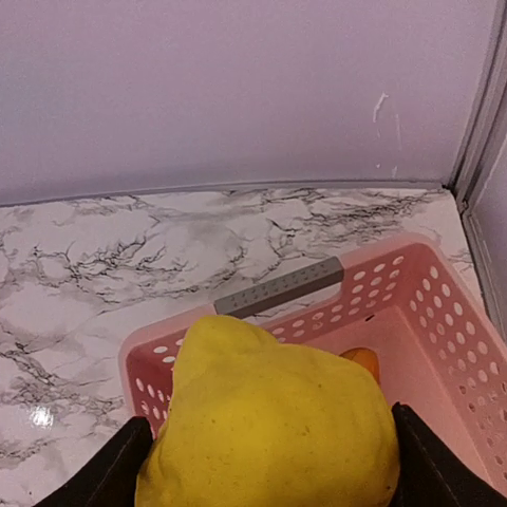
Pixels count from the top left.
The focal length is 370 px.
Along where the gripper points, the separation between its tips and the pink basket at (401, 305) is seventeen centimetres.
